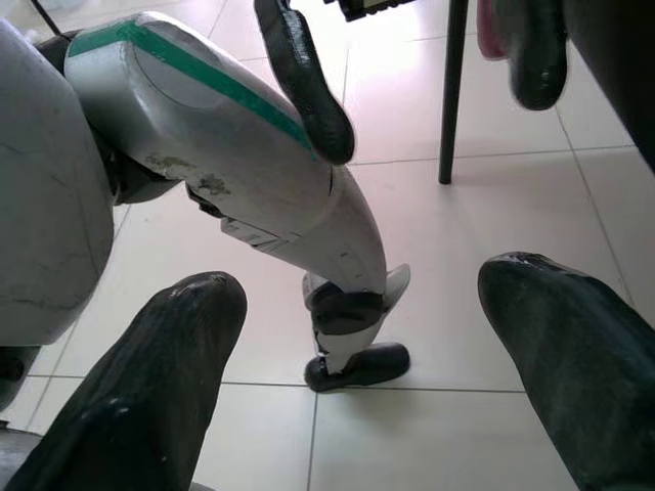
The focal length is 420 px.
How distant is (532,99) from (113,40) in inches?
7.60

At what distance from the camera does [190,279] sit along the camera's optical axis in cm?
9.0

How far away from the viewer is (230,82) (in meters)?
0.225

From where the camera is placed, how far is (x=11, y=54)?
139 mm

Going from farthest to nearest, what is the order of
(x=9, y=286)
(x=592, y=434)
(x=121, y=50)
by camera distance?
(x=121, y=50)
(x=9, y=286)
(x=592, y=434)

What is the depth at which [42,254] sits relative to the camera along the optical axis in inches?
5.85

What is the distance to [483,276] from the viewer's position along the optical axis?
0.104 m

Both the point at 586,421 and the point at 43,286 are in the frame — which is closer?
the point at 586,421

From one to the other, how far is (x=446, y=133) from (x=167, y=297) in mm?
862

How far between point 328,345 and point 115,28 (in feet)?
1.385

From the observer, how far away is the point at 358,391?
0.738 m

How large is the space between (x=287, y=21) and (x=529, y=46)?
0.256 feet

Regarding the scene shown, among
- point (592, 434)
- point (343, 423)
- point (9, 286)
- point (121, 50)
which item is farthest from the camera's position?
point (343, 423)

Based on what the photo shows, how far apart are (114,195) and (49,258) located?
2.86 inches

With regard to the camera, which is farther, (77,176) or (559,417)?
(77,176)

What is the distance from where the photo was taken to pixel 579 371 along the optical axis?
69mm

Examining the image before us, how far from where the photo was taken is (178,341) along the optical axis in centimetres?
7.1

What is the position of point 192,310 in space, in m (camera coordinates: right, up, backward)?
(-0.026, -0.014, -0.079)

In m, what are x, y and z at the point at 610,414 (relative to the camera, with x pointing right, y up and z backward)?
(0.044, -0.028, -0.063)

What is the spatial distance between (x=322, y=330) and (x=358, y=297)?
78mm

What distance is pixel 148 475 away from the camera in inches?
2.41

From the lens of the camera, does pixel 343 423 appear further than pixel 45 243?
Yes

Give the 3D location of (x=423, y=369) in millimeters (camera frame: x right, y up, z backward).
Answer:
(173, -244, -743)
